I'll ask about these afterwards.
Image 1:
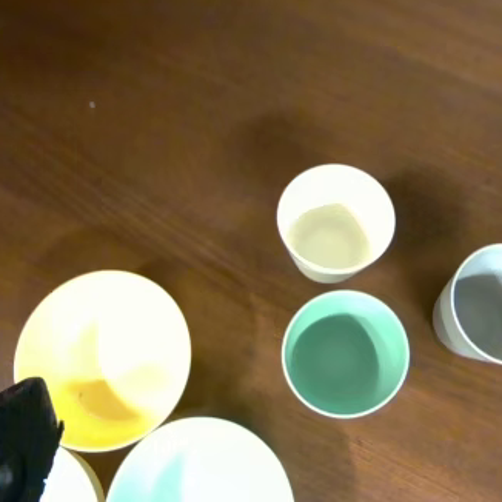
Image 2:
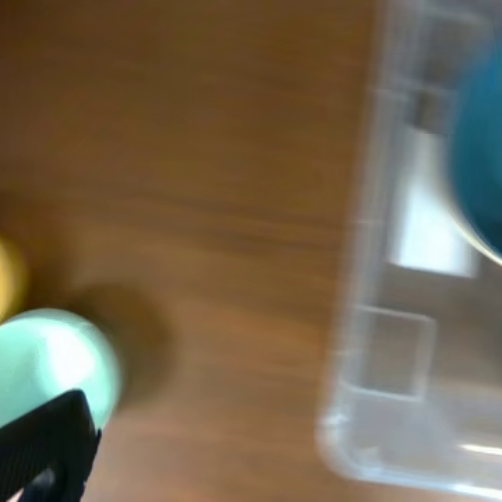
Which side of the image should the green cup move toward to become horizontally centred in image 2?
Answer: right
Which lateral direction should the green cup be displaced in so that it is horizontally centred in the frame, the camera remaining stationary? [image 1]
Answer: left
